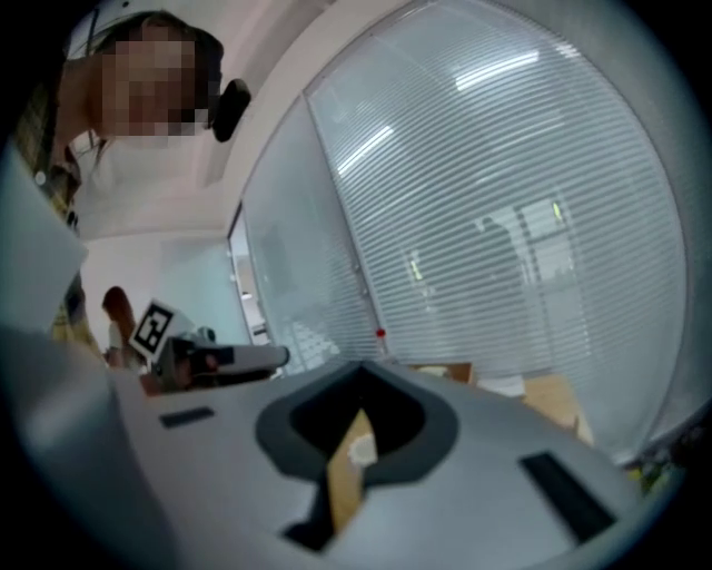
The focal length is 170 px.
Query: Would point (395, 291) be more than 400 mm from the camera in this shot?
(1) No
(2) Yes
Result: (2)
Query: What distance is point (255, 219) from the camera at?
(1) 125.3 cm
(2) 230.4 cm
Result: (1)
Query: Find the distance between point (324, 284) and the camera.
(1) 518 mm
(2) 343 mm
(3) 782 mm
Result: (3)
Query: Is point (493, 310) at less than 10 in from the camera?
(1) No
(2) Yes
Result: (1)
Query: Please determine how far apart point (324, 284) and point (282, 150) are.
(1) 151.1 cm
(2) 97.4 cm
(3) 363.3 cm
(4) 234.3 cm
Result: (2)
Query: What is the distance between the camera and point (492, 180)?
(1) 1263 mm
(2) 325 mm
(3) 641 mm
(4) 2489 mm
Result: (2)
